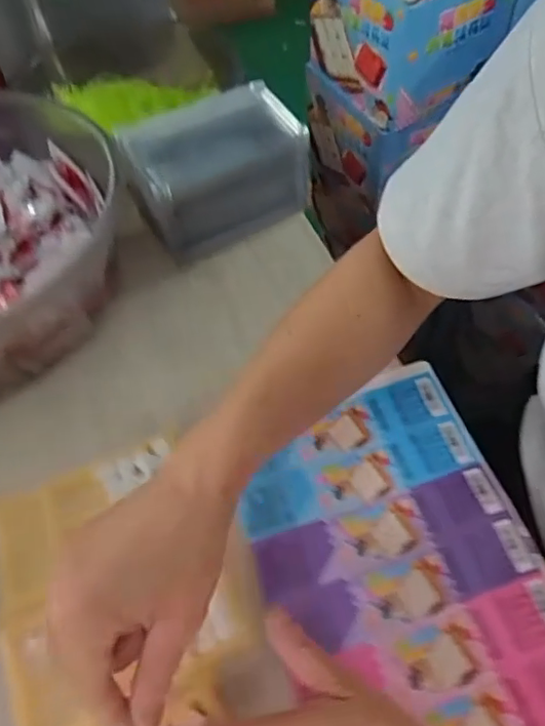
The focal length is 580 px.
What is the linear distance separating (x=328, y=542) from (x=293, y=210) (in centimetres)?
31.3

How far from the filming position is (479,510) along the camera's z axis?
0.382 m

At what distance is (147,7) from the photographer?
0.667 m

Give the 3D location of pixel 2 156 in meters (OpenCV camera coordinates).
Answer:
(-0.253, -0.196, 0.569)

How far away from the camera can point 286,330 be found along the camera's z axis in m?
0.354

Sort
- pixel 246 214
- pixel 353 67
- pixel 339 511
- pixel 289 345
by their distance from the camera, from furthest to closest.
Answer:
pixel 353 67, pixel 246 214, pixel 339 511, pixel 289 345

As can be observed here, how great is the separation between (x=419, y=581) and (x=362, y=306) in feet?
0.583

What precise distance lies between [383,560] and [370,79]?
0.501m

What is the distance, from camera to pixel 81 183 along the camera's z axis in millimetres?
514

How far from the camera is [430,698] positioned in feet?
1.066

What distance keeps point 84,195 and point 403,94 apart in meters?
0.340

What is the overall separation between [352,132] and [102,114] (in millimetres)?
285

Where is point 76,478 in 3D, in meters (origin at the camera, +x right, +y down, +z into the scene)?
(-0.136, 0.081, 0.420)

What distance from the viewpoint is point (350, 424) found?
428 millimetres

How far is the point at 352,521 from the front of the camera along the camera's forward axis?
386 mm

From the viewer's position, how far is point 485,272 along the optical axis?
1.030ft

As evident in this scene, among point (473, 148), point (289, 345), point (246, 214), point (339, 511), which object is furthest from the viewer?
point (246, 214)

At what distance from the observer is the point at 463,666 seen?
331mm

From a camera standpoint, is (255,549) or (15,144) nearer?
(255,549)

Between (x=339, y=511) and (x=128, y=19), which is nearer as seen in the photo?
(x=339, y=511)

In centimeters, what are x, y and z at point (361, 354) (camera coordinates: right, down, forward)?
(5.9, -0.6, 36.8)

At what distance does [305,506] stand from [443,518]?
0.094 meters

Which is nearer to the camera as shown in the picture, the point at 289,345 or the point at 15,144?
the point at 289,345
